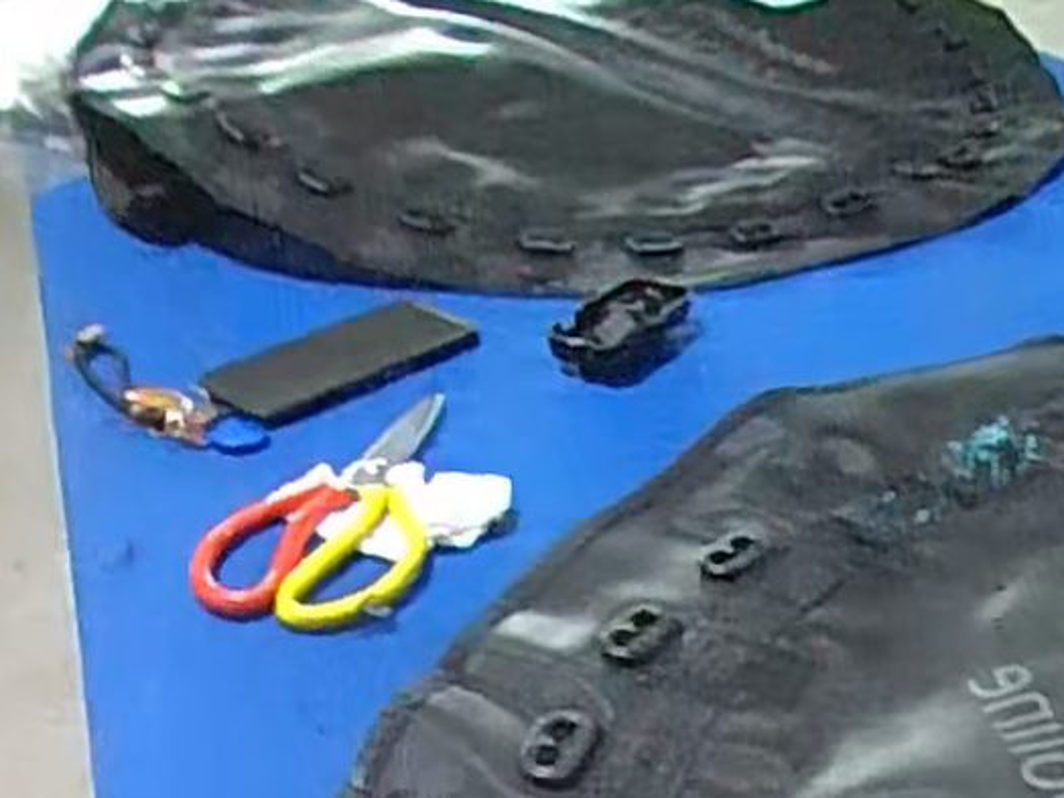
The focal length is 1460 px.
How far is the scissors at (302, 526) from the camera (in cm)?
75.5
